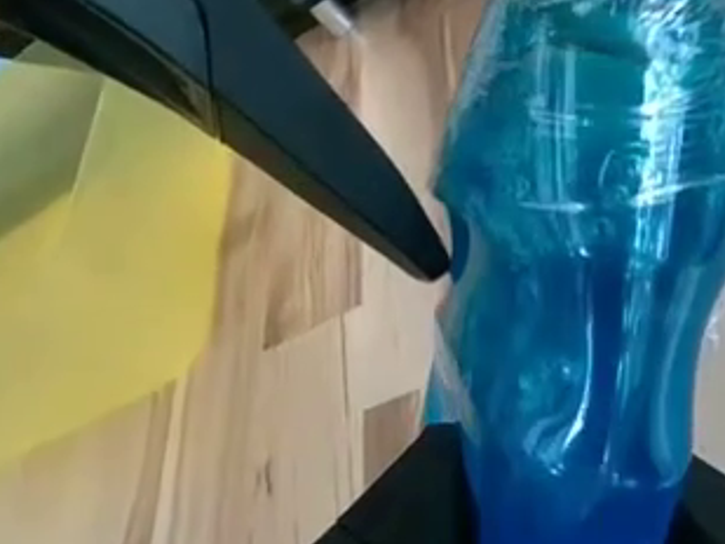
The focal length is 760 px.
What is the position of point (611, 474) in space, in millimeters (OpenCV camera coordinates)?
(24, 20, 71)

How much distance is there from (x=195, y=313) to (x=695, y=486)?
0.26 m

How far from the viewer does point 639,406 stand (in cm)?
7.0

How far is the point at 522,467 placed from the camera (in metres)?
0.07

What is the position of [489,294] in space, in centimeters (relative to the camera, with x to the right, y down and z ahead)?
(1.3, 0.2, 7.6)

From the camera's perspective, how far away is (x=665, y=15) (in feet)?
0.22

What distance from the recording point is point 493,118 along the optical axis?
75 mm

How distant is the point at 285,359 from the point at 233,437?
3.2cm

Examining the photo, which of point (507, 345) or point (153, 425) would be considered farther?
point (153, 425)

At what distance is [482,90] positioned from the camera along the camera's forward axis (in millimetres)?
77

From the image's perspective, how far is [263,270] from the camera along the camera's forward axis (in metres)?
0.32

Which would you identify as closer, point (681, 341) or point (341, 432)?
point (681, 341)

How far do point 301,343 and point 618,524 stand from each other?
0.21 meters

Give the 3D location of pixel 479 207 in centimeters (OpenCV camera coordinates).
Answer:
(1.2, -0.6, 7.6)

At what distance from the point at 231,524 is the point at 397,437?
2.64 inches

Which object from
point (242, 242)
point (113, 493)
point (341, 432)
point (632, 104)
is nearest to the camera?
point (632, 104)

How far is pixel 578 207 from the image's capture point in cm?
7.0

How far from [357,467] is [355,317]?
5.7 cm

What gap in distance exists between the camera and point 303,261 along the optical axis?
30.2 cm

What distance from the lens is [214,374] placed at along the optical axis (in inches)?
11.78

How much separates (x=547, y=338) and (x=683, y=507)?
0.02 metres

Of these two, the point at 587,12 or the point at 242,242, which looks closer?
the point at 587,12

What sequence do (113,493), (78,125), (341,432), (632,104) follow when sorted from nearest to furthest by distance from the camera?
(632,104)
(341,432)
(113,493)
(78,125)
